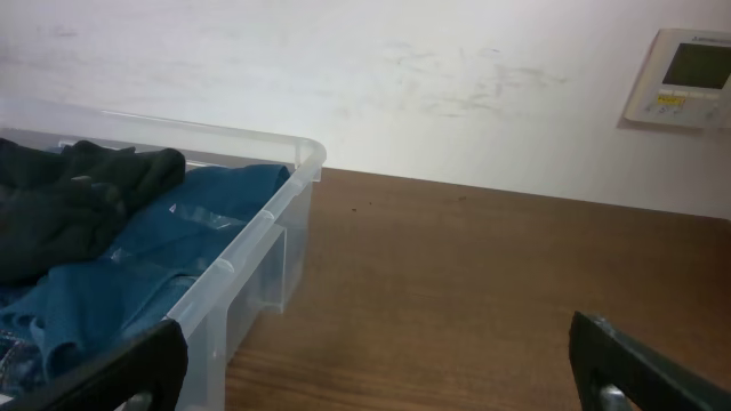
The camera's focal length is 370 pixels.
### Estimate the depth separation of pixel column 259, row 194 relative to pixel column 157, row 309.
0.104 metres

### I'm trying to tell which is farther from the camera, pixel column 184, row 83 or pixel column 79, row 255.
pixel column 184, row 83

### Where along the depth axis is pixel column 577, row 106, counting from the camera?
0.562 metres

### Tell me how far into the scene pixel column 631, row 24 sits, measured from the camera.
0.505 metres

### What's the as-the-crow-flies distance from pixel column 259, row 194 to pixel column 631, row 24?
0.551 metres

